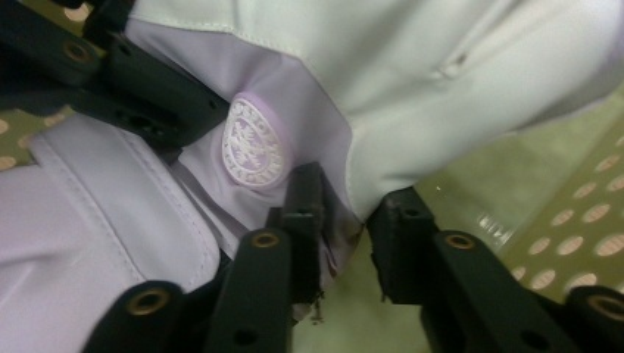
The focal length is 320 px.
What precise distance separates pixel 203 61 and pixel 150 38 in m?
0.014

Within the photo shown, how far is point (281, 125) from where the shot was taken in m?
0.085

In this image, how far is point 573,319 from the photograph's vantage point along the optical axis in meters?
0.052

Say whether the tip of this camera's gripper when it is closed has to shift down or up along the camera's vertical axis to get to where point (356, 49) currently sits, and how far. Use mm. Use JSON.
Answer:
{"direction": "up", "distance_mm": 37}

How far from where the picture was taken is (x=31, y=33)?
0.214 feet

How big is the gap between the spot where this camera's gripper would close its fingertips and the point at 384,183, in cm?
3.1

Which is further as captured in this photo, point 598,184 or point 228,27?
point 598,184

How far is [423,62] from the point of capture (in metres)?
0.071

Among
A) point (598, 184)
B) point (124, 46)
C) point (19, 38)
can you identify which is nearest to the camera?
point (19, 38)

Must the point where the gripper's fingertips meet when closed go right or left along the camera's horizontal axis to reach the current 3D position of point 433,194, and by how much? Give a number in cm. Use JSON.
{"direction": "right", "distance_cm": 4.4}

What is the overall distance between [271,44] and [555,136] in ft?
0.462

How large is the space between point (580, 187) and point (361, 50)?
11.7cm

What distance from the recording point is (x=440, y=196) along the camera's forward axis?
139 millimetres

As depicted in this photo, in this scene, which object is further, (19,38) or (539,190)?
(539,190)

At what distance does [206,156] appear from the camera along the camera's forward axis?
0.093 m

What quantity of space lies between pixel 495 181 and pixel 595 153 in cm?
4.6

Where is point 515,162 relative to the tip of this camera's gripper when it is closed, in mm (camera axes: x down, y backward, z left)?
(-15, -30, -83)

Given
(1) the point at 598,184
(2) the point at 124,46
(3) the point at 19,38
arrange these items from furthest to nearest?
(1) the point at 598,184 → (2) the point at 124,46 → (3) the point at 19,38

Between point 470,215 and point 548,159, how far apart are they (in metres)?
0.045

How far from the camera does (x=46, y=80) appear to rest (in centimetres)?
6.8

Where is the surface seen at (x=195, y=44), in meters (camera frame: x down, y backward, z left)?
(-0.034, -0.082, 0.030)

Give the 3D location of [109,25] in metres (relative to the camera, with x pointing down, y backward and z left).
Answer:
(-0.045, -0.094, 0.060)

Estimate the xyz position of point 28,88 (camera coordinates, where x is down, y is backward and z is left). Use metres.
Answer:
(-0.018, -0.065, 0.058)

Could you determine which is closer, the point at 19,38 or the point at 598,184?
the point at 19,38

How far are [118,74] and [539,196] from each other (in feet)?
0.538

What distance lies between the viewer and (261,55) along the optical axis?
0.260 feet

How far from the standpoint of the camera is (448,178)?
140 millimetres
